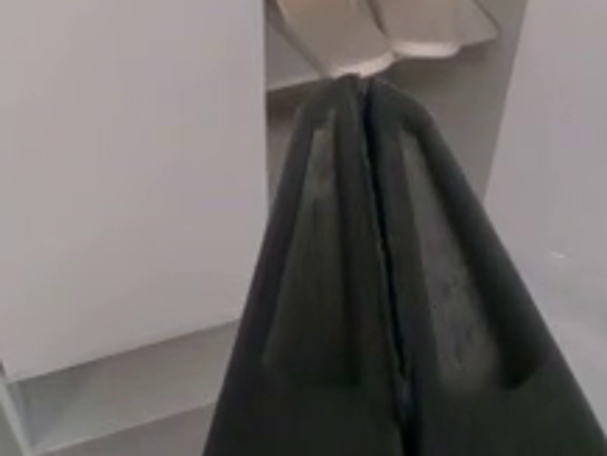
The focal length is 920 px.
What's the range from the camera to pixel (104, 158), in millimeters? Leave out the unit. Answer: 769
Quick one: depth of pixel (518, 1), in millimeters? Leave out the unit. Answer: 872
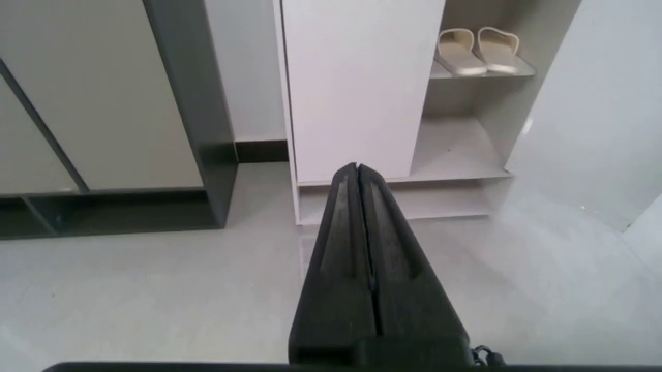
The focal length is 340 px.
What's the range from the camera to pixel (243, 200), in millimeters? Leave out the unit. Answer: 1037
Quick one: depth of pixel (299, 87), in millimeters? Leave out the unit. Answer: 670
